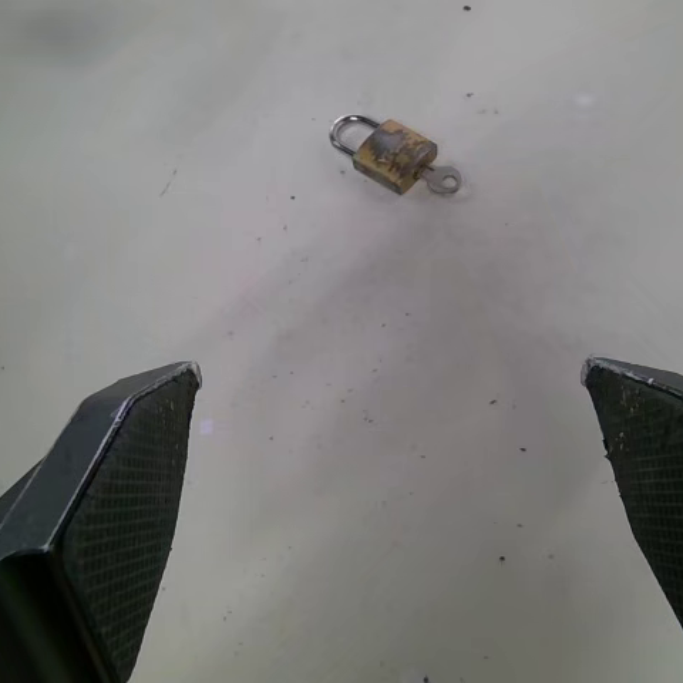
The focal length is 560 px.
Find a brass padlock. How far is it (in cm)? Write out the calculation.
Pixel: (396, 155)
Opposite edges: (381, 182), (412, 129)
Size in pixels = √((412 − 381)² + (182 − 129)²) = 61 px
Real size ≈ 2.3 cm
Distance from the camera = focal length × real size / size in pixels = 560 × 2.3 / 61 = 21.1 cm
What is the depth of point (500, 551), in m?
0.128
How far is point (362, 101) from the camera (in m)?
0.228
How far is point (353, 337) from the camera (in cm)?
18.5
